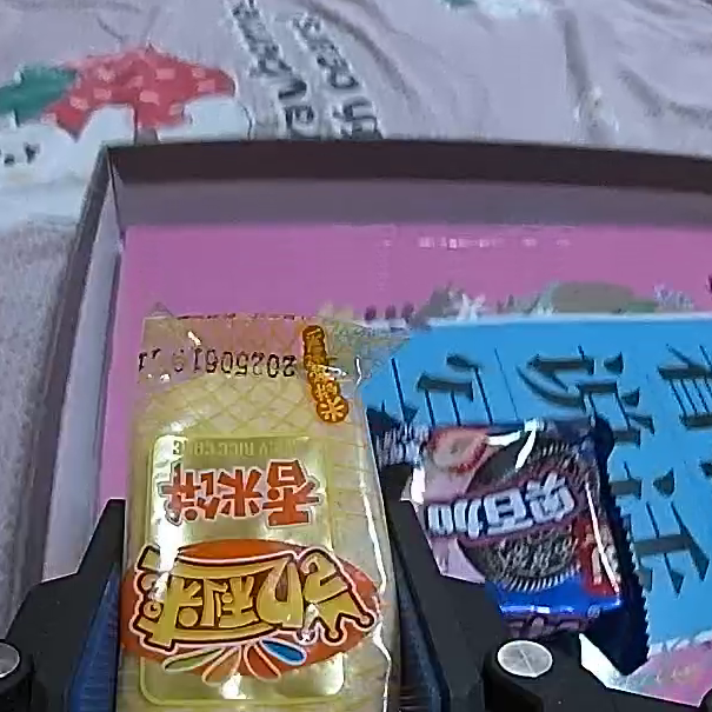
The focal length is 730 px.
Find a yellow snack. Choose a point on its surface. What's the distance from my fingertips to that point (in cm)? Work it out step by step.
Where the fingertips would meet: pixel (265, 523), depth ≈ 13.1 cm
Yellow snack: pixel (254, 586), depth ≈ 9.5 cm
Ahead = object depth - fingertip depth = 9.5 - 13.1 = -3.6 cm
Right of the fingertips ≈ -0.1 cm
Down from the fingertips ≈ 0.0 cm
Distance = √(ahead² + right² + down²) = √((-3.6)² + (-0.1)² + 0.0²) = 3.6 cm
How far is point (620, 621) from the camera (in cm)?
13.1
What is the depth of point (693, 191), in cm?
25.7
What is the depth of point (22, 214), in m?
0.258
